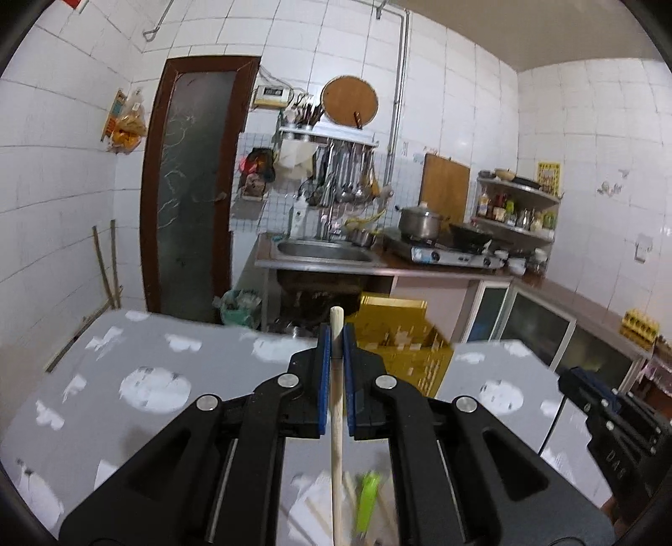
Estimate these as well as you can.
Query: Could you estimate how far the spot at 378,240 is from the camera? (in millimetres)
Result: Around 1615 millimetres.
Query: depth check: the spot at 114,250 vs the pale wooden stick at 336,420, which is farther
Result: My answer is the spot at 114,250.
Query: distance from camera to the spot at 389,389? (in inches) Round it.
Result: The camera is 3 inches from the spot at 389,389.
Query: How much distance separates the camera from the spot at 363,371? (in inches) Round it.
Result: Roughly 3 inches.
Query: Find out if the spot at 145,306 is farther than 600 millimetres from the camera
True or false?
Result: true
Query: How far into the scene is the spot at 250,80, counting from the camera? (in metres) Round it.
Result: Somewhere near 1.19 metres.
